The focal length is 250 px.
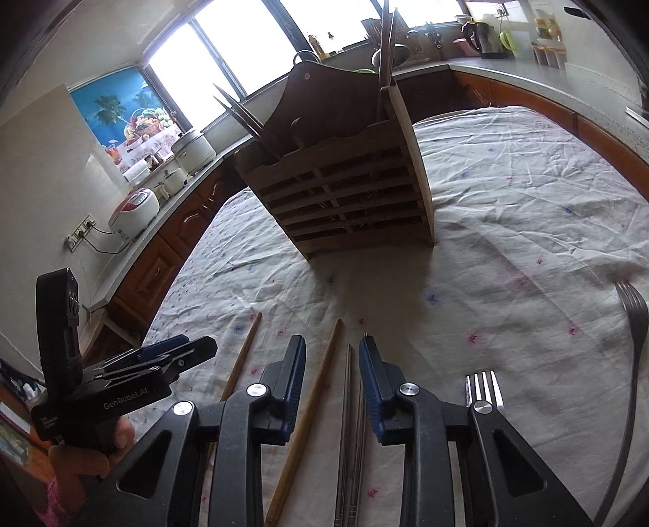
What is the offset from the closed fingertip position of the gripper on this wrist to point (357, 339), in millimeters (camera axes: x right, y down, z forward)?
(19, 9, 53)

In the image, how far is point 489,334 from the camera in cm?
13.6

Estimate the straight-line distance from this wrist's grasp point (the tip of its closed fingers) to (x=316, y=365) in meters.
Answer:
0.062

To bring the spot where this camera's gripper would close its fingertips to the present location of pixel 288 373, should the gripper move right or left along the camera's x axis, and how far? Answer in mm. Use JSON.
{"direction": "left", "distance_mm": 17}

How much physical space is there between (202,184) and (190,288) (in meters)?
1.110

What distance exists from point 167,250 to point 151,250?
0.090 metres

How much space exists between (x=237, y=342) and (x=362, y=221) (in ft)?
0.554

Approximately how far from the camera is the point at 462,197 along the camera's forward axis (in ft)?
0.743

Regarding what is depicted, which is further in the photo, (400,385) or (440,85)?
(440,85)

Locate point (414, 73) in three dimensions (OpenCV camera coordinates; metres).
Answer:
(0.405, -0.981, 0.841)

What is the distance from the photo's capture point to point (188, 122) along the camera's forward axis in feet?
5.865

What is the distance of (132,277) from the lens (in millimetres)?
799

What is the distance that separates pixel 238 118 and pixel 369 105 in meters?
0.133

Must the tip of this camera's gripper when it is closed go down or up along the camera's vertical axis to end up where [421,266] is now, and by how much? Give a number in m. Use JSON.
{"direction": "up", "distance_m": 0.046}

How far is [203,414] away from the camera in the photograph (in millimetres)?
68

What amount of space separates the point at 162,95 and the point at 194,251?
7.749 feet

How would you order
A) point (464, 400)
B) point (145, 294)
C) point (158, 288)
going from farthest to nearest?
1. point (158, 288)
2. point (145, 294)
3. point (464, 400)

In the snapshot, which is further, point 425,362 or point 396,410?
point 425,362

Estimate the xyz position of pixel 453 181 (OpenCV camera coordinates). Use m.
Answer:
(0.143, -0.112, 0.249)

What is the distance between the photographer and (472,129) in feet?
1.031

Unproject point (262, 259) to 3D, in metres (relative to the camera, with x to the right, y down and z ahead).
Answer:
(-0.089, -0.024, 0.319)

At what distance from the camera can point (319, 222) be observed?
23.1cm

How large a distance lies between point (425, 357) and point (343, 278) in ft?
0.356

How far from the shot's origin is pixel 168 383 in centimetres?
12.3

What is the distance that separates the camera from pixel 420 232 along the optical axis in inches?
7.99

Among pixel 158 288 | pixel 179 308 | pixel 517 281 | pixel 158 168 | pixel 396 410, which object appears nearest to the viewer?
pixel 396 410

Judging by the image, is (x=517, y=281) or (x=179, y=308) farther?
(x=179, y=308)
